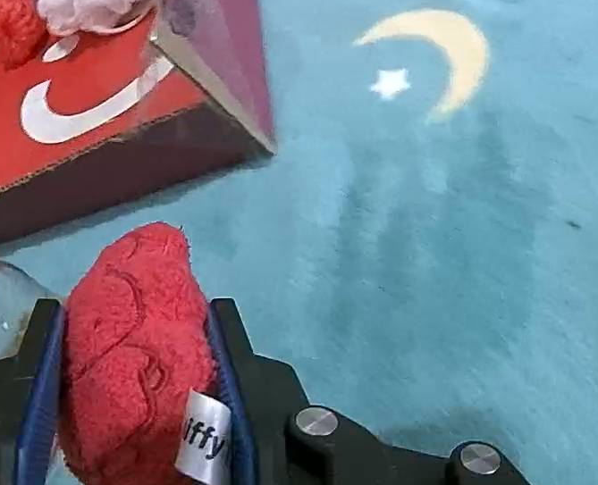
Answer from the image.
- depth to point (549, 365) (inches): 5.1
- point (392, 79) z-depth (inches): 8.1
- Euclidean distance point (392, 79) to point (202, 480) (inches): 6.5
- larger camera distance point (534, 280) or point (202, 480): point (534, 280)
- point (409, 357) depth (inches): 5.8
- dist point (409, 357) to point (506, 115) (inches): 3.4
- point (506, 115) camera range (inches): 6.9
